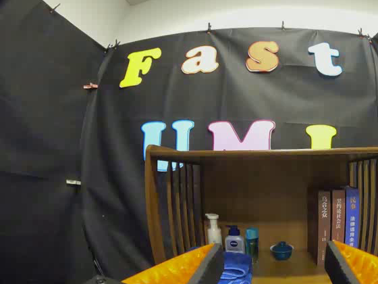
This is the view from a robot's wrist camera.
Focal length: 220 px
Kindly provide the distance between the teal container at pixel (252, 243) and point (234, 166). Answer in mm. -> 313
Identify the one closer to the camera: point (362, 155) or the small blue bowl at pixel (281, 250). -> point (362, 155)
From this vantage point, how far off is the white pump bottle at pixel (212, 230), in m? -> 0.629
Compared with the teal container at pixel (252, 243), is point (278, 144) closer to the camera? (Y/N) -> N
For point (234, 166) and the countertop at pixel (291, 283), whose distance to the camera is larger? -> point (234, 166)
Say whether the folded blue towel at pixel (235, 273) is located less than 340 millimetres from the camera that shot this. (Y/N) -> N
